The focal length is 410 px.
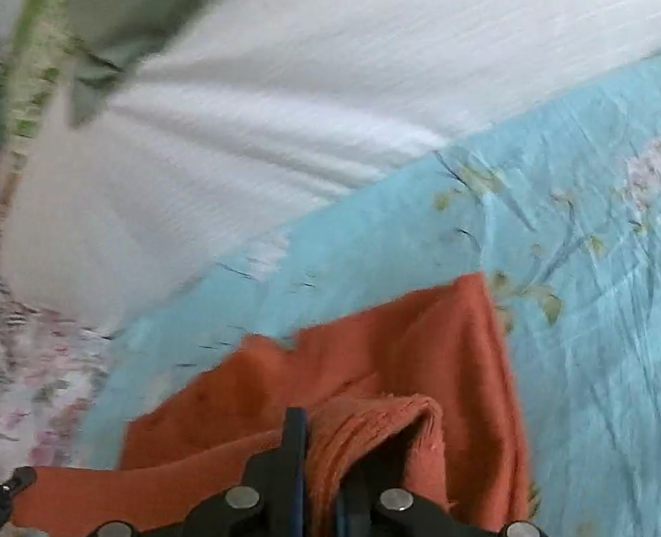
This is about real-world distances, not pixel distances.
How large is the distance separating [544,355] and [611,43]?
31.9 cm

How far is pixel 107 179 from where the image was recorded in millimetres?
465

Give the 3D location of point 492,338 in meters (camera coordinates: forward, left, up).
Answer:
(0.204, -0.086, -0.035)

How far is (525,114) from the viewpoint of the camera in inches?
12.99

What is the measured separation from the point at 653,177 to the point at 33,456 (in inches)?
36.24

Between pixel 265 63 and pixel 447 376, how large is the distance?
333mm

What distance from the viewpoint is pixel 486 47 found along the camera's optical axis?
1.061 ft

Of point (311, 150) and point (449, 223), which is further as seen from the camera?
point (311, 150)

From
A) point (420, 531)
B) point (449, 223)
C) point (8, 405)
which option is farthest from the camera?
point (8, 405)

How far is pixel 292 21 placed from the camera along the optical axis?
13.59 inches

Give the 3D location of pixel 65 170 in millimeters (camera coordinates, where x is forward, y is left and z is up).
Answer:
(468, 357, 144)

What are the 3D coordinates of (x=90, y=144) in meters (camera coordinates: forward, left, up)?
(0.435, 0.296, 0.163)

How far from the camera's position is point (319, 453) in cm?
8.9

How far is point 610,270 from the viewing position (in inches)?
7.38

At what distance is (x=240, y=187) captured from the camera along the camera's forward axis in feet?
1.499

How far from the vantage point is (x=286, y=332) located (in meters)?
0.378

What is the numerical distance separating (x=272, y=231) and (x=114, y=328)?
426 mm

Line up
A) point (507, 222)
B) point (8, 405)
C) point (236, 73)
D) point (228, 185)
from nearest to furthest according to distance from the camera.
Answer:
point (507, 222)
point (236, 73)
point (228, 185)
point (8, 405)

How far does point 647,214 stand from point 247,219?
413 millimetres

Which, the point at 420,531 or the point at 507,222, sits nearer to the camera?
the point at 420,531

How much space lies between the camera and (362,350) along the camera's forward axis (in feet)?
0.891

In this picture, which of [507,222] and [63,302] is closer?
[507,222]

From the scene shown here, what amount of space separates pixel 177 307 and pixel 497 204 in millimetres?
459
